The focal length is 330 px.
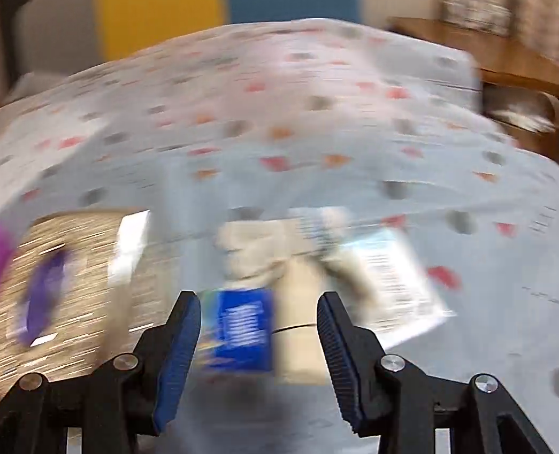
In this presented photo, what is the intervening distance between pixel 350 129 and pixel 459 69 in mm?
414

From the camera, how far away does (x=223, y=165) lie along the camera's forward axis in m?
0.422

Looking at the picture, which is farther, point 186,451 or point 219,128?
point 219,128

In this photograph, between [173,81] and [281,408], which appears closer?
[281,408]

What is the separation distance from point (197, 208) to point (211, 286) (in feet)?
0.353

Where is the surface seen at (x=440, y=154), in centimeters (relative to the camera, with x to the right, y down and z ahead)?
(23.2, -10.0, 42.2)

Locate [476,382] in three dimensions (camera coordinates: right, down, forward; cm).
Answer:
(5.2, 4.1, 6.8)

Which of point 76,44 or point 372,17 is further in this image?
point 372,17

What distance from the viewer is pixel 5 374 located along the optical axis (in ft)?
0.435

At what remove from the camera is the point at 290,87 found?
47.7cm

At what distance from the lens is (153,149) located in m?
0.471

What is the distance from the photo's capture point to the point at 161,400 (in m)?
0.068

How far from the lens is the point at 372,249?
0.917ft

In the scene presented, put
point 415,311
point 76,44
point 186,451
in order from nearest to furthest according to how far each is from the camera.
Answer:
point 186,451 → point 415,311 → point 76,44

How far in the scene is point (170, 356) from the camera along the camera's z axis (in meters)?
0.081

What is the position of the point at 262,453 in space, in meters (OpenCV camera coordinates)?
(-0.009, 0.165, 0.198)

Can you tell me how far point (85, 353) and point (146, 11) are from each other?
93.7cm

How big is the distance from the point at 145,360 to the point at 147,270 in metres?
0.158

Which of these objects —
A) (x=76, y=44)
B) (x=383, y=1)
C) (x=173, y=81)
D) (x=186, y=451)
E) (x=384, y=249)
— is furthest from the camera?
(x=383, y=1)

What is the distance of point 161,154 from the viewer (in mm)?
449

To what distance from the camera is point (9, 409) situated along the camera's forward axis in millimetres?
49

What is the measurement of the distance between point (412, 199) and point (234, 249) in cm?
21.5

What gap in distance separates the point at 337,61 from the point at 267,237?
1.342 feet
